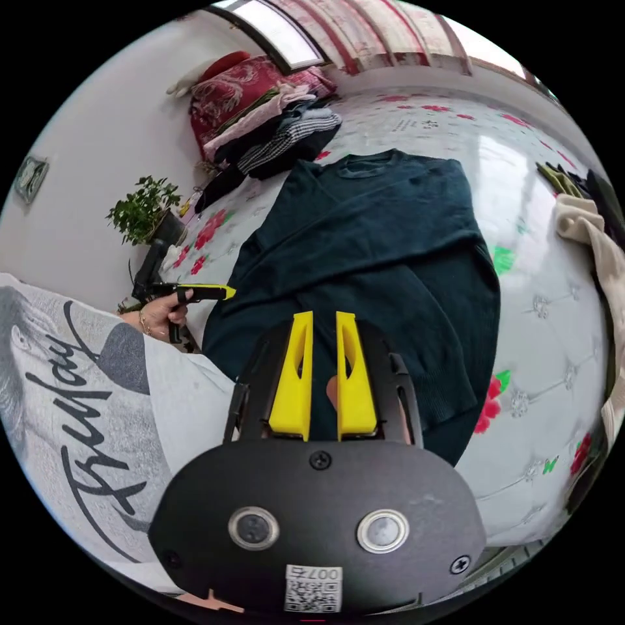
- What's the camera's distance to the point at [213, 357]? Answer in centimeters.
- About 38.9 cm.
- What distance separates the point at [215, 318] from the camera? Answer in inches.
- 16.8 in or so.
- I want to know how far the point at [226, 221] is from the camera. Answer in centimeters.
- Depth: 64.9 cm.
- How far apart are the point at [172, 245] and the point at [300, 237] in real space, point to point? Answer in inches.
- 35.3 in
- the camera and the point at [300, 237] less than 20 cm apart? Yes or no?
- No.
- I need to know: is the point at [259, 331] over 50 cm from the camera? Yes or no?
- No.
